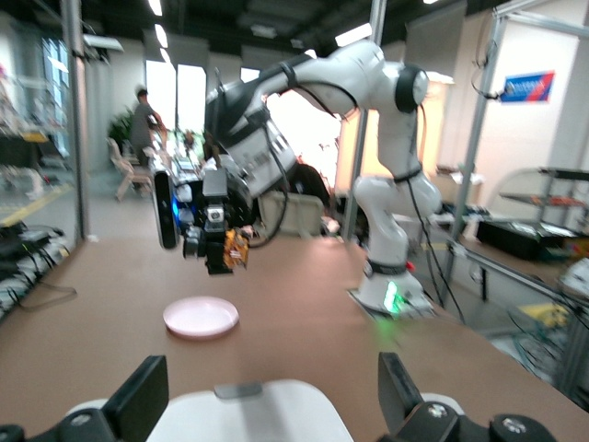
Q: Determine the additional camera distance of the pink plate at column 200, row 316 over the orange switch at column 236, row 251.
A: Close to 16.2 inches.
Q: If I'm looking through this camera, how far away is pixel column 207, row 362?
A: That's 30.8 inches.
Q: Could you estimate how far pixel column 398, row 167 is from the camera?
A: Close to 36.2 inches.
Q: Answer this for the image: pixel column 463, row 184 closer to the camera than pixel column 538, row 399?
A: No
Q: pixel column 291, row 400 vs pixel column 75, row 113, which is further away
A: I'd go with pixel column 75, row 113.
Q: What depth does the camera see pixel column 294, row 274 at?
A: Pixel column 294, row 274 sits about 51.9 inches away.
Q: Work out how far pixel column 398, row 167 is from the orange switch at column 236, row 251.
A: About 22.0 inches.
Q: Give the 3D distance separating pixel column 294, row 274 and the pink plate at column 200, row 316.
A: They're about 18.0 inches apart.
